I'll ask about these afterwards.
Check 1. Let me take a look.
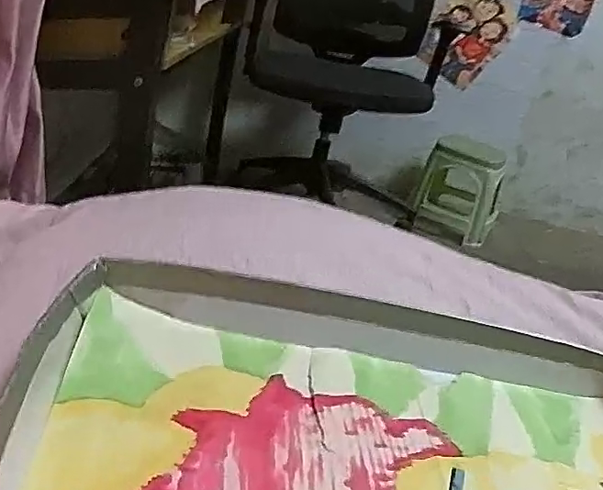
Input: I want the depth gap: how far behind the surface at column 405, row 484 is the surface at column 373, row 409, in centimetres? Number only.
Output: 4
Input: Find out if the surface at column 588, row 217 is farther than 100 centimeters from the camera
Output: yes
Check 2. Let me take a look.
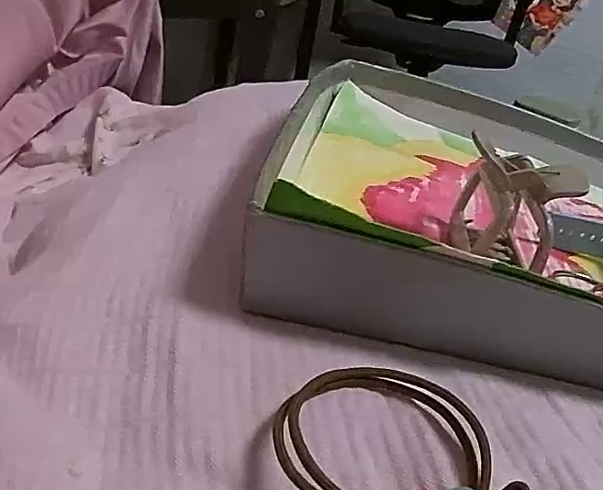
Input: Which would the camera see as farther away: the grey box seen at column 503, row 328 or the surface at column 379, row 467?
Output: grey box seen at column 503, row 328
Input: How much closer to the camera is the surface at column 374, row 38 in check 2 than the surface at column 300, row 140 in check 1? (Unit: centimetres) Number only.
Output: 56
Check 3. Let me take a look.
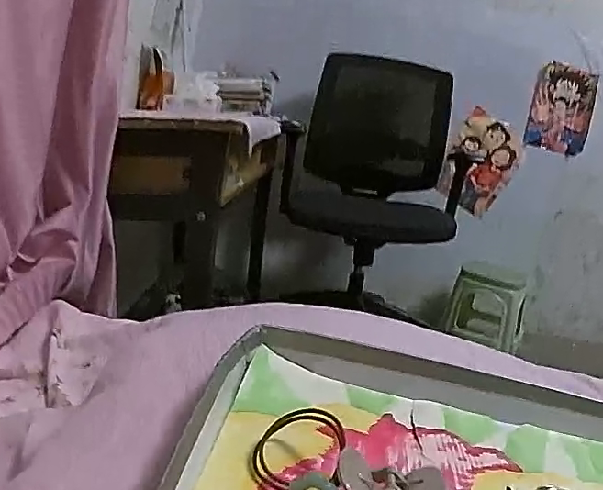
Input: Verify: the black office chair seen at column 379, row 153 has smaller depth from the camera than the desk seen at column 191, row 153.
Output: no
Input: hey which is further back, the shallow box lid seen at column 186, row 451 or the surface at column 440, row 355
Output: surface at column 440, row 355
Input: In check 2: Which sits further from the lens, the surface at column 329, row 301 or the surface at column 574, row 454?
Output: surface at column 329, row 301
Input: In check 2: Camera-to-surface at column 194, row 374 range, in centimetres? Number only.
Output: 15
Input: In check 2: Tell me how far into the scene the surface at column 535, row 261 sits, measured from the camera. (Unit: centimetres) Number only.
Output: 19
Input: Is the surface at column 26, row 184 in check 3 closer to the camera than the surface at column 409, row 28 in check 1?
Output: yes
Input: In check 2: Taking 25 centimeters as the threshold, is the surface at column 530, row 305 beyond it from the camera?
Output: no
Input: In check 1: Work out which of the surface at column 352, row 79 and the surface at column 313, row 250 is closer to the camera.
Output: surface at column 313, row 250
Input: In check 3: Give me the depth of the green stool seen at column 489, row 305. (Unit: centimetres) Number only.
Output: 190
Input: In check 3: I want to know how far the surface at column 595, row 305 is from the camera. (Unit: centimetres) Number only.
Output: 214
